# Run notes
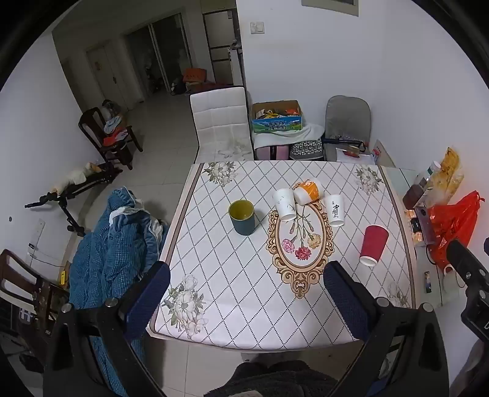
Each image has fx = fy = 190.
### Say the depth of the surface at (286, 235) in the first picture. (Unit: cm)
Depth: 57.5cm.

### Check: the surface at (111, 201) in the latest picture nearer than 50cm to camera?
no

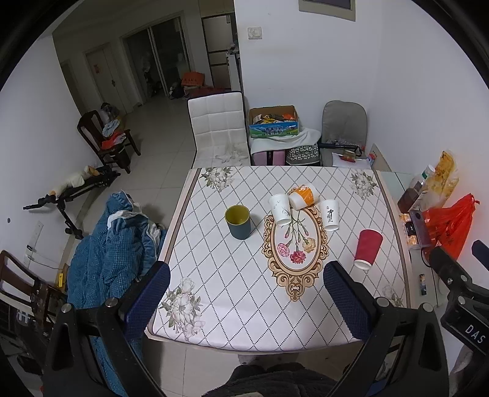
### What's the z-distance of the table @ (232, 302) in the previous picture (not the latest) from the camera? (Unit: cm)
Close to 47.3cm.

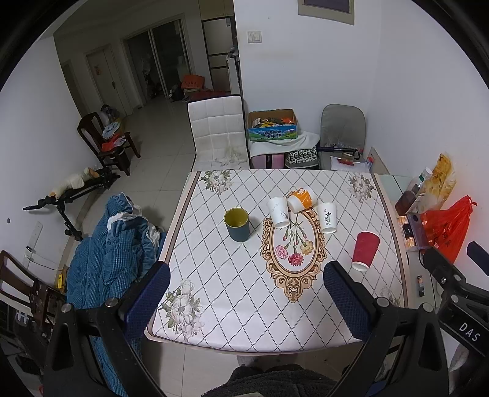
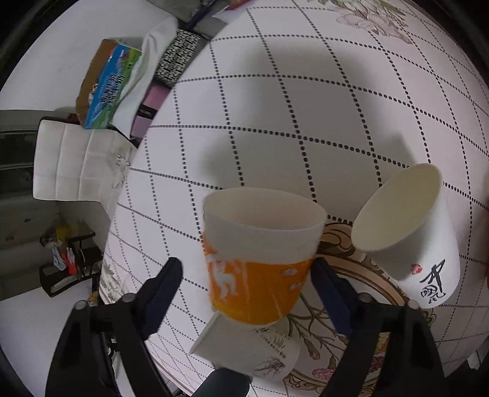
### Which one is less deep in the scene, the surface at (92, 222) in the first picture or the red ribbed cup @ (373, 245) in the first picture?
The red ribbed cup @ (373, 245) in the first picture is the nearer one.

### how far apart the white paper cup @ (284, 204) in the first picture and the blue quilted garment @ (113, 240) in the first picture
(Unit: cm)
They're about 91.9cm apart.

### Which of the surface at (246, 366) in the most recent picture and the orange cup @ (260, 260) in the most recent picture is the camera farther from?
Probably the surface at (246, 366) in the most recent picture.

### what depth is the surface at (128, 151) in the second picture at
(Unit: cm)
236.8cm, roughly.

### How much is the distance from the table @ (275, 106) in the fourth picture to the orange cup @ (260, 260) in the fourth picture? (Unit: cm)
Just about 12.6cm.

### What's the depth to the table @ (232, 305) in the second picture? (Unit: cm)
About 47.6cm.

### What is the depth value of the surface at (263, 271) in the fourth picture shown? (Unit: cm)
About 8.6cm from the camera.

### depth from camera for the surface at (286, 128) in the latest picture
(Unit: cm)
Roughly 14.2cm from the viewpoint.

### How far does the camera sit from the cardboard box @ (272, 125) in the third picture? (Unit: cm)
Depth: 123.5cm.

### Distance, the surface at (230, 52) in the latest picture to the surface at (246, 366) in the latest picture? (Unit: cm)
The distance is about 30.3cm.

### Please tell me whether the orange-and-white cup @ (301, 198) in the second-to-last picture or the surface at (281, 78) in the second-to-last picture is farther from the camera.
Looks like the surface at (281, 78) in the second-to-last picture.

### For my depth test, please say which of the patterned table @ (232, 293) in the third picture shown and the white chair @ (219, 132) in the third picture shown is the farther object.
The more distant is the white chair.

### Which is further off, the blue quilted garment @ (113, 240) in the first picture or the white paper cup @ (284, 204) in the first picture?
The blue quilted garment is farther.

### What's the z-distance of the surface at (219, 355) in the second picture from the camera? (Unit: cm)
Roughly 89.2cm.

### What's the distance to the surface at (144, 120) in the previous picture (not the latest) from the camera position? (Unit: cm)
About 316.2cm from the camera.

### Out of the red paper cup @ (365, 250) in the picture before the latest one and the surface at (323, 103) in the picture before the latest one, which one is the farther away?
It's the surface at (323, 103) in the picture before the latest one.

